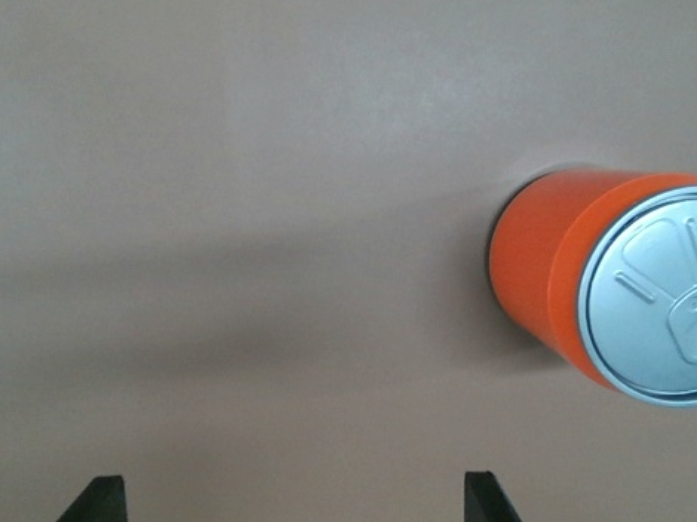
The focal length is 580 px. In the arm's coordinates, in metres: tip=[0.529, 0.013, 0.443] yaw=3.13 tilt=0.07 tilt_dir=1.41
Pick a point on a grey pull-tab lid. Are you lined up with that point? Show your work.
Grey pull-tab lid: pixel (691, 283)
Going straight down, the gripper lands at: (324, 250)
Offset right in the image ~ 0.267 m
Offset up in the image ~ 0.001 m
Image right, in the arm's axes = (cos(yaw), sin(yaw)) = (cos(3.13), sin(3.13)) = (-1.000, 0.012)
Image up, in the arm's axes = (-sin(yaw), cos(yaw)) = (-0.012, -1.000)
Move = offset right * image right + offset up * image up = 0.267 * (-1.000, 0.012) + 0.001 * (-0.012, -1.000) = (-0.267, 0.002) m
Target = tip + move = (0.529, 0.013) + (-0.267, 0.002) = (0.262, 0.015) m
Distance to move = sqrt((-0.267)**2 + 0.002**2) = 0.267 m
Lined up (within 0.02 m)? 0.267 >= 0.02, so no
